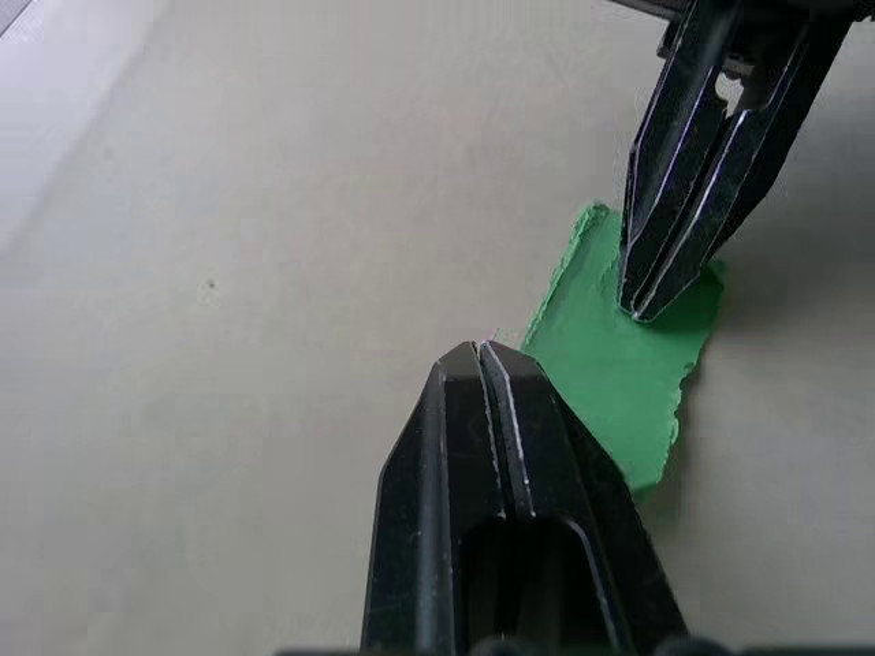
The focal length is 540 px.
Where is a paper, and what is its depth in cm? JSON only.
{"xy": [618, 369], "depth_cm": 12.5}
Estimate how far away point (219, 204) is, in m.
0.151
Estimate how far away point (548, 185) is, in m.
0.148
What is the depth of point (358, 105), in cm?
16.6
